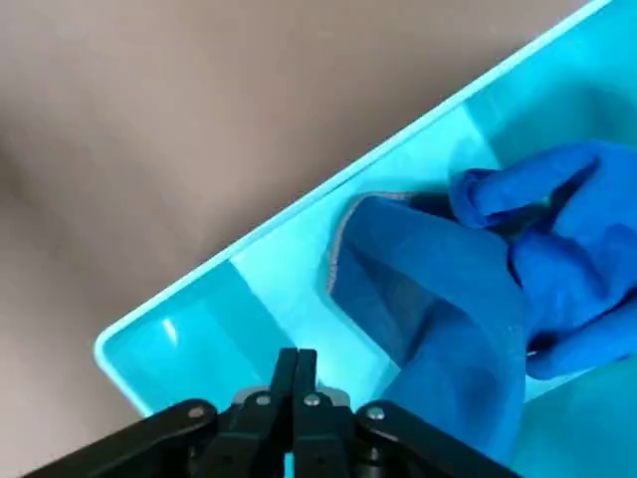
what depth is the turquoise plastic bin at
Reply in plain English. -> The depth is 28.0 cm.
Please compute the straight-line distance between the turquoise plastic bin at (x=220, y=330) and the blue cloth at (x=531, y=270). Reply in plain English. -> Around 21.0 cm, point to point.
